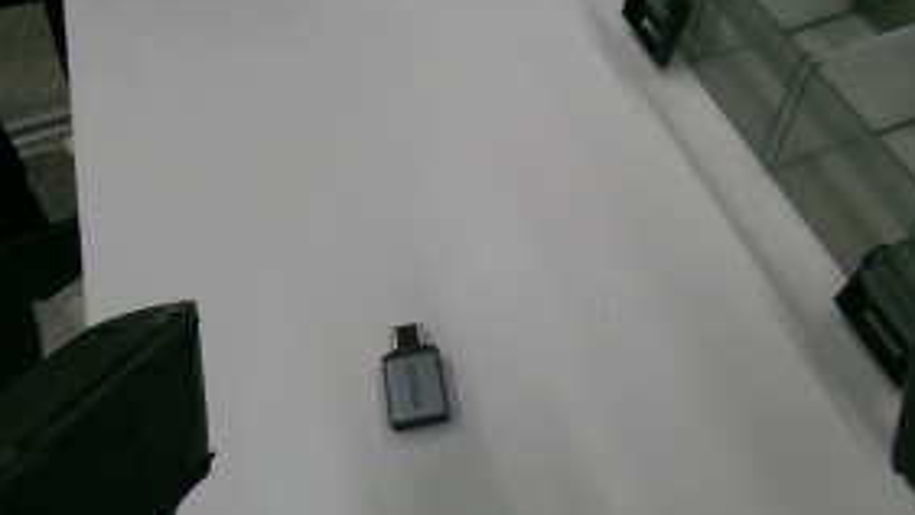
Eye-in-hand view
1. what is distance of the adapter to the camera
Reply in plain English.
The z-distance from the camera to the adapter is 0.172m.
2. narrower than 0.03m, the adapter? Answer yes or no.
Yes.
